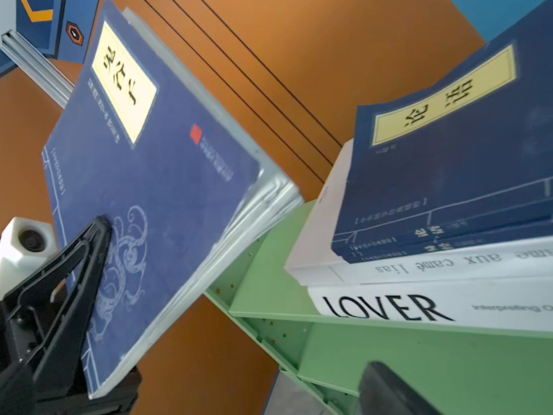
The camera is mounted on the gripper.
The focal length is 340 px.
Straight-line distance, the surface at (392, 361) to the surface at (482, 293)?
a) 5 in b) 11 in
b
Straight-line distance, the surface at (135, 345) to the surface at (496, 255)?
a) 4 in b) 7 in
b
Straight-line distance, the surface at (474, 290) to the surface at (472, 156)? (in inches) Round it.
3 in
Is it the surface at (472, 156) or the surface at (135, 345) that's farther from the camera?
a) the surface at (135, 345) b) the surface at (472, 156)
b
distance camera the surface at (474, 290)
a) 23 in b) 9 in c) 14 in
b
